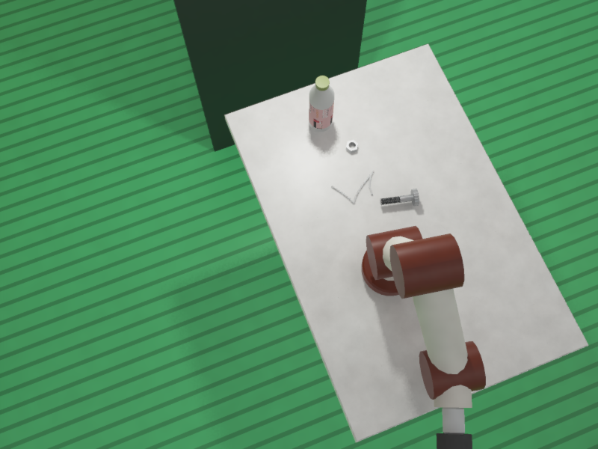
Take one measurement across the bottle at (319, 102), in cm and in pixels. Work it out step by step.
Real size ~ 5.6 cm
Endpoints: (308, 102), (334, 104)
Size in the image = sqrt((334 - 308)**2 + (104 - 102)**2) = 26 px
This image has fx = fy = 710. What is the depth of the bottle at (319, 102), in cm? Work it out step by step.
Distance from the camera = focal length * real size / size in the image = 710 * 5.6 / 26 = 152.9 cm
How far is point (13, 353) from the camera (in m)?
2.391
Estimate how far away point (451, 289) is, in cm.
122.4
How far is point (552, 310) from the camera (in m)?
1.539
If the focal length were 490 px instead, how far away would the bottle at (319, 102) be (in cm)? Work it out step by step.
Distance from the camera = focal length * real size / size in the image = 490 * 5.6 / 26 = 105.5 cm
